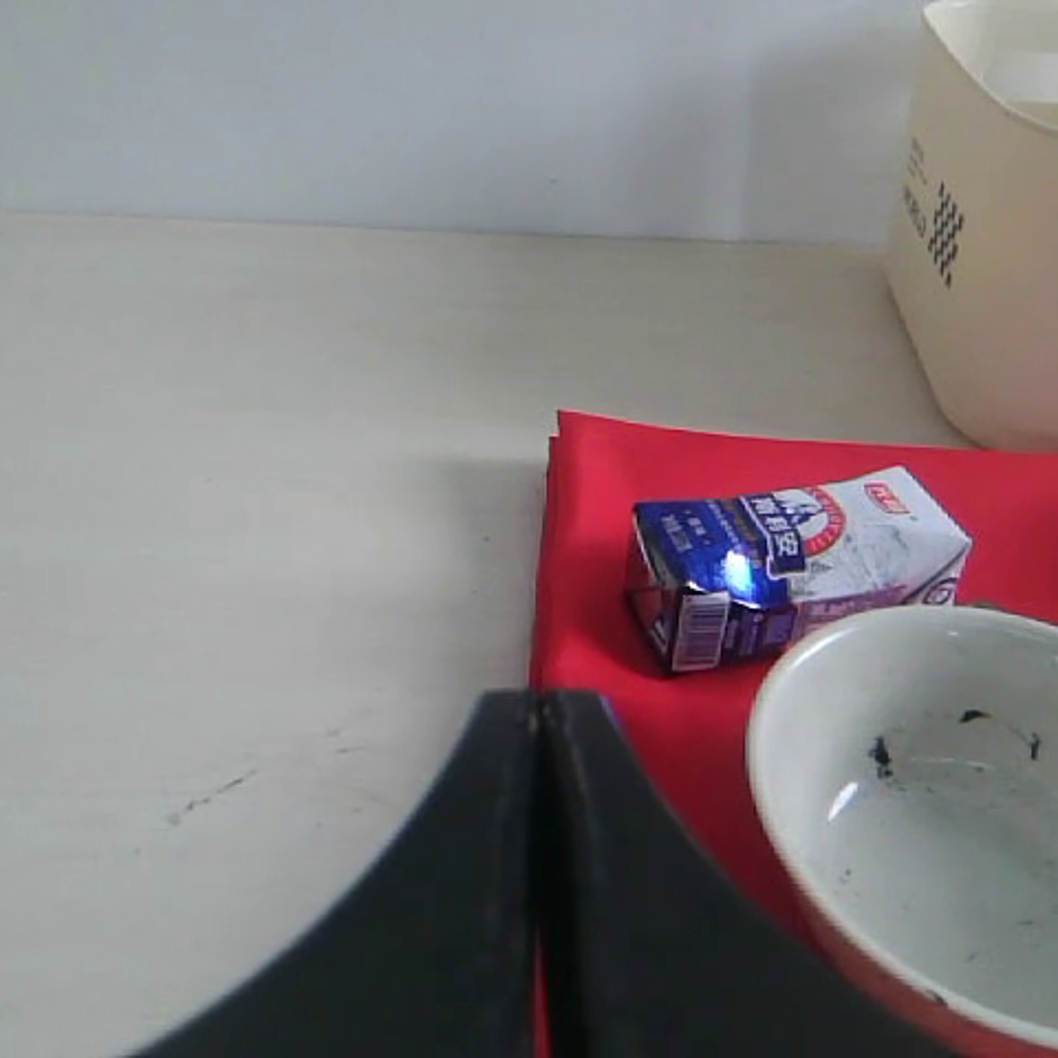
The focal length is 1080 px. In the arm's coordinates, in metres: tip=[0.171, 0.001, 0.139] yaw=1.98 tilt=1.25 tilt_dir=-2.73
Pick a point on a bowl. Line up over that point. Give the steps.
Bowl: pixel (1006, 818)
Spot straight below the gripper: below the picture
Error right in the picture ≈ 0.132 m
Error up in the picture ≈ 0.107 m
Picture right, in the arm's axes = (cos(yaw), sin(yaw)) = (cos(1.98), sin(1.98)) = (-0.398, 0.917)
Picture up, in the arm's axes = (-sin(yaw), cos(yaw)) = (-0.917, -0.398)
Move = error right × picture right + error up × picture up = 0.132 × (-0.398, 0.917) + 0.107 × (-0.917, -0.398) = (-0.151, 0.078) m
Goal = tip + move = (0.171, 0.001) + (-0.151, 0.078) = (0.020, 0.079) m
Distance to move = √((-0.151)² + 0.078²) = 0.170 m
Lined up before moving (within 0.02 m)? 0.170 ≥ 0.02, so no
